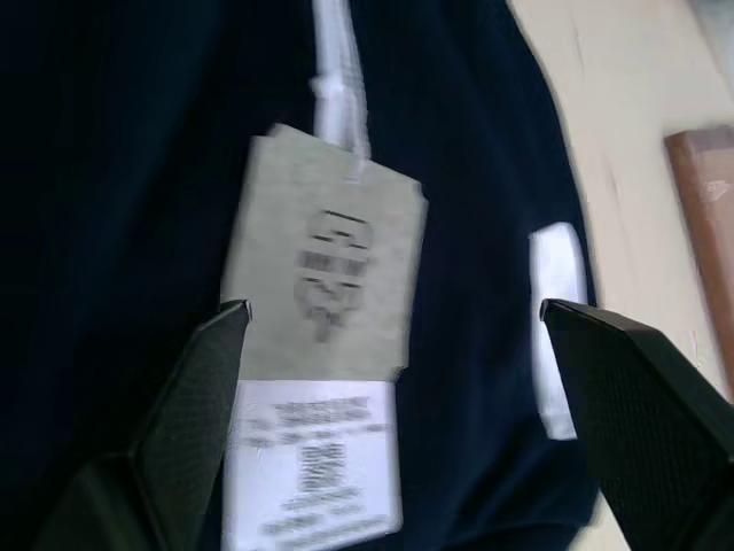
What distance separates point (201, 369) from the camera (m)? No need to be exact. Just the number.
0.07
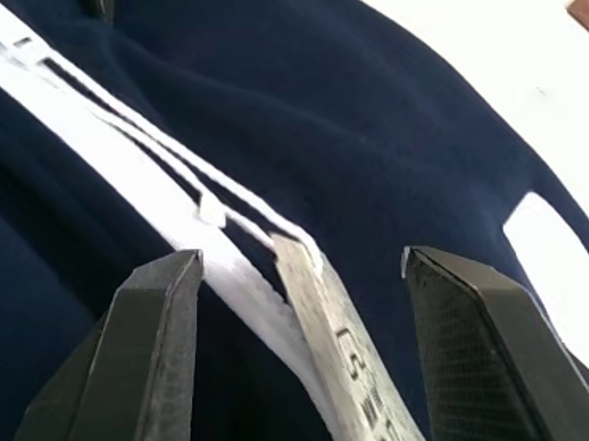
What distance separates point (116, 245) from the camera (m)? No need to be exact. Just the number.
0.10
